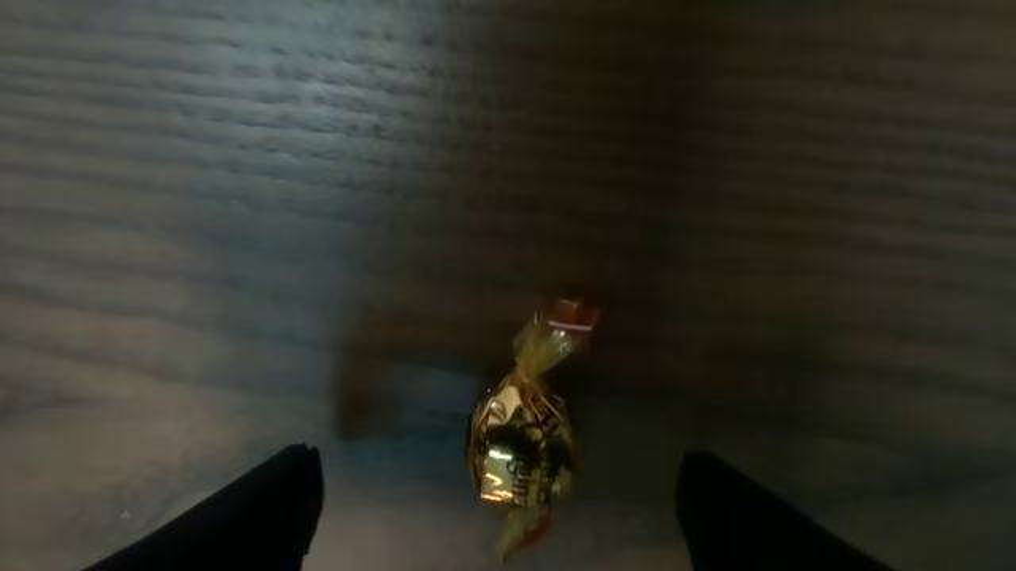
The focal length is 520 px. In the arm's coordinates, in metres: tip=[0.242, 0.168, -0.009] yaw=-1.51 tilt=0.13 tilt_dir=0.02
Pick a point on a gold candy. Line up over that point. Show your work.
Gold candy: pixel (521, 441)
Going straight down, the gripper lands at: (506, 449)
Gap right in the picture: about 0.003 m
Gap up in the picture: about 0.006 m
Picture right, in the arm's axes = (cos(yaw), sin(yaw)) = (cos(-1.51), sin(-1.51)) = (0.061, -0.998)
Picture up, in the arm's axes = (-sin(yaw), cos(yaw)) = (0.998, 0.061)
Move = gap right * picture right + gap up * picture up = 0.003 * (0.061, -0.998) + 0.006 * (0.998, 0.061) = (0.006, -0.003) m
Goal = tip + move = (0.242, 0.168) + (0.006, -0.003) = (0.248, 0.165) m
Length of the move = sqrt(0.006^2 + (-0.003)^2) = 0.007 m
Lined up before moving (within 0.02 m)? 0.007 < 0.02, so yes
